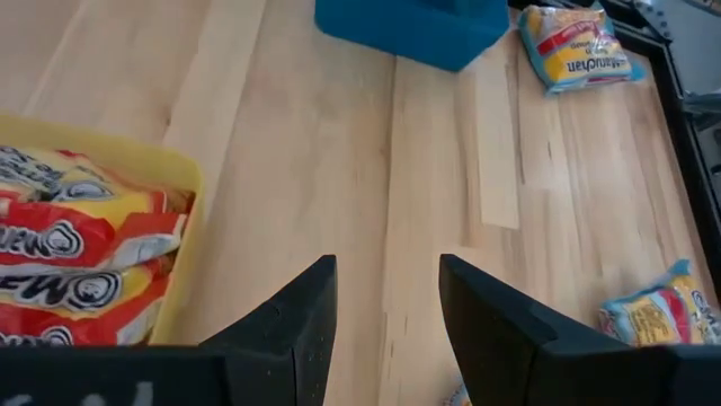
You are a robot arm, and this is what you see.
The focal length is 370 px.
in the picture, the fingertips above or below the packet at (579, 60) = below
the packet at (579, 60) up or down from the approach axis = up
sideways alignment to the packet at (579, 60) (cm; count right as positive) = +24
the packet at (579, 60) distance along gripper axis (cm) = 34
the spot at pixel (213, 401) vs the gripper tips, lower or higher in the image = lower
